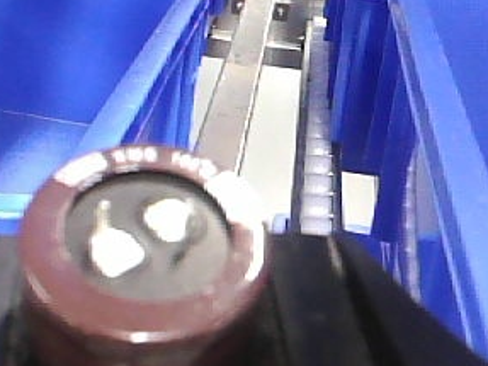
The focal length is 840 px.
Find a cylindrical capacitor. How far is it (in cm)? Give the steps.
Pixel: (141, 242)
Edges: (28, 324), (252, 324)
Span in the image = 252 - 28 = 224 px
Physical span ≈ 2.4 cm
Depth = focal length × physical span / span in the image = 840 × 2.4 / 224 = 9.0 cm
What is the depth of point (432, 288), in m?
0.35
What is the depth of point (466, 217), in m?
0.29
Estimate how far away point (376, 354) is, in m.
0.09
